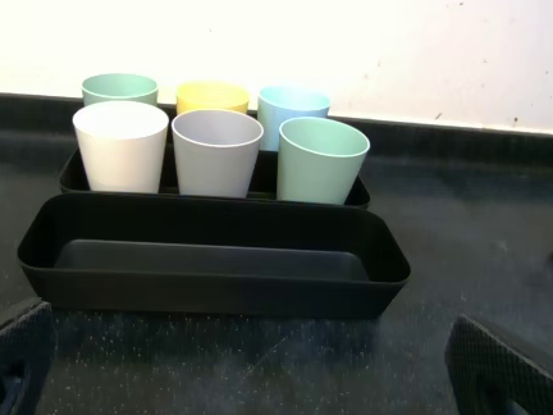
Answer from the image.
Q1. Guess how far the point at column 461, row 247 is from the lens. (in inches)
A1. 15.8 inches

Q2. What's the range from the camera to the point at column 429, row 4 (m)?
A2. 0.447 metres

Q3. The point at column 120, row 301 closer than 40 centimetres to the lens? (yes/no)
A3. yes

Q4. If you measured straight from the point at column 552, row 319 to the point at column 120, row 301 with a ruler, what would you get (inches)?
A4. 12.6 inches

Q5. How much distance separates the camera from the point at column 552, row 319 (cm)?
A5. 33.8 centimetres

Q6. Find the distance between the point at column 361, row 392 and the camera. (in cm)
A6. 25.5 centimetres

